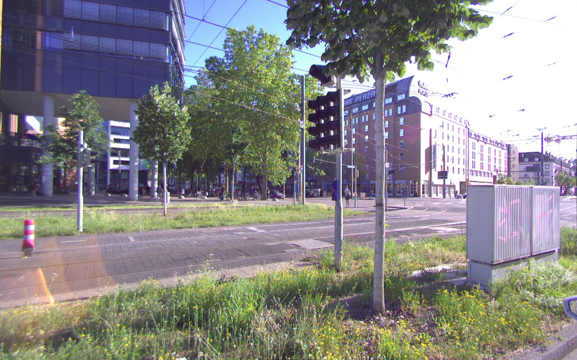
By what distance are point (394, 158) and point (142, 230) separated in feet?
234

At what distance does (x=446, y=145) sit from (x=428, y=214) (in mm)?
70389

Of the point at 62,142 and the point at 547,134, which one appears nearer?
the point at 62,142

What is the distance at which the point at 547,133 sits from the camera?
21.6 metres

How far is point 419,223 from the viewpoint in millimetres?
13574

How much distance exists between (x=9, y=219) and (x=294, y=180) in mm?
15444

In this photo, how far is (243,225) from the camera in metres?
12.5

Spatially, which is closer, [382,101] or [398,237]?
[382,101]

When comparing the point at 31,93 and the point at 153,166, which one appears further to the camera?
the point at 153,166

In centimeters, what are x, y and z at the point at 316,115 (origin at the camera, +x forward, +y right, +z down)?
(600, 52, -130)

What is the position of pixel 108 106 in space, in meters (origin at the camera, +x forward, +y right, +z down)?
(33.16, -20.45, -8.18)

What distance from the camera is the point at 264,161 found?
3888 centimetres

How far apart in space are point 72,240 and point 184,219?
4924mm

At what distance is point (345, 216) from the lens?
53.1 ft

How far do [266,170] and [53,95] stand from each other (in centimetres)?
2344

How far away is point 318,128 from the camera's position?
5921 mm

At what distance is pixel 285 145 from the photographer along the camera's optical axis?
3777cm

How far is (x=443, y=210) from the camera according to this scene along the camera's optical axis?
70.2ft

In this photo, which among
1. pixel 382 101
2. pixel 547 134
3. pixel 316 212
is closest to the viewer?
pixel 382 101

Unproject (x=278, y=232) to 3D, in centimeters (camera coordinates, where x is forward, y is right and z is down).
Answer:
(1035, -42, 170)

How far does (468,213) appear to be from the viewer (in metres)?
4.38

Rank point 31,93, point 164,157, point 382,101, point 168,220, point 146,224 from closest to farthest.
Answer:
point 382,101
point 146,224
point 168,220
point 164,157
point 31,93

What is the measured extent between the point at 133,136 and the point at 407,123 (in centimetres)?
6829
